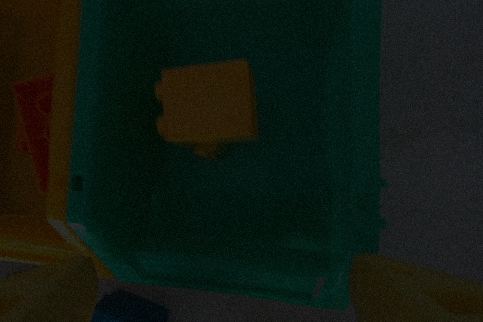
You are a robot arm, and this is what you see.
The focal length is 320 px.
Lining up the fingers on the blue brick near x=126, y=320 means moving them 2.1 in left and 3.7 in down.
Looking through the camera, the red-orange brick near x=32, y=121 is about 7.0 in away.
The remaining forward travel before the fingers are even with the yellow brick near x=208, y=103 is 2.5 in.
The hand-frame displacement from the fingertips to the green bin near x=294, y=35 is 1.8 in right, 1.9 in up and 5.4 in forward.
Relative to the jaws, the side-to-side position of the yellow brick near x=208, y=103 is 0.2 in left.
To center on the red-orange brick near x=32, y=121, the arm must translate left.
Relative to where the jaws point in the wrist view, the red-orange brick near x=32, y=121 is 0.3 in up.
